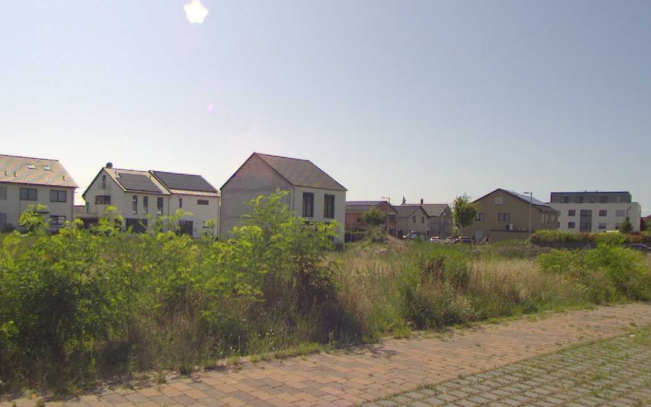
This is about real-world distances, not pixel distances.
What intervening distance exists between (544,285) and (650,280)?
108 inches

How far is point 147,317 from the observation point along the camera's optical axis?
21.9ft

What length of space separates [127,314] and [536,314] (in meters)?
7.18

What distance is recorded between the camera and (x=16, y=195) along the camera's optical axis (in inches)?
2372

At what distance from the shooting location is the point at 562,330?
8.98 m

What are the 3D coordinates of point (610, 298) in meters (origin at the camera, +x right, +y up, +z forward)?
(6.43, -2.10, 13.88)

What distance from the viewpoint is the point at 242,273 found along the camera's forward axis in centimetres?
736

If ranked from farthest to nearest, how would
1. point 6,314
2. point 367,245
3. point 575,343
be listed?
point 367,245 > point 575,343 > point 6,314

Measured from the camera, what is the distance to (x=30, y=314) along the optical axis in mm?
5167

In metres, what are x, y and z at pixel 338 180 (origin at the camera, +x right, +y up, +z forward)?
(1.20, 2.39, 63.09)

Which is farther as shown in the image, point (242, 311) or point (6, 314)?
point (242, 311)

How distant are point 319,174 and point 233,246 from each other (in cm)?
5353

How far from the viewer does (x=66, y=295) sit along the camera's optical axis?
5322mm

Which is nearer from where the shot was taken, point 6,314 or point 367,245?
point 6,314

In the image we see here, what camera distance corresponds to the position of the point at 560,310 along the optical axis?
1119 cm

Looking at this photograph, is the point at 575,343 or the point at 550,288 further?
the point at 550,288

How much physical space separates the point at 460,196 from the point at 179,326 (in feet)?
184

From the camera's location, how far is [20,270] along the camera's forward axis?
17.3 feet

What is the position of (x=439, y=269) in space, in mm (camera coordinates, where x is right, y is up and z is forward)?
(1951, -1116, 10303)

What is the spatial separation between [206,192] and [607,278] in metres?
67.7

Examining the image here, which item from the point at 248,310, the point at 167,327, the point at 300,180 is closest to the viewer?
the point at 167,327

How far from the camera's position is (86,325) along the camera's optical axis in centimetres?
570

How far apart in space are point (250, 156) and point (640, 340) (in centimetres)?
5466
